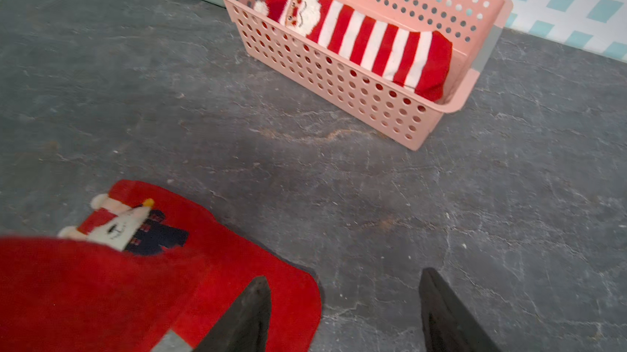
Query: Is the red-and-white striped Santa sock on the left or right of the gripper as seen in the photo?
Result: right
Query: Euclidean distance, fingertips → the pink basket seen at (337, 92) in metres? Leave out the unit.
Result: 0.231
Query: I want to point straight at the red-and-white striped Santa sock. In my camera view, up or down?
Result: up
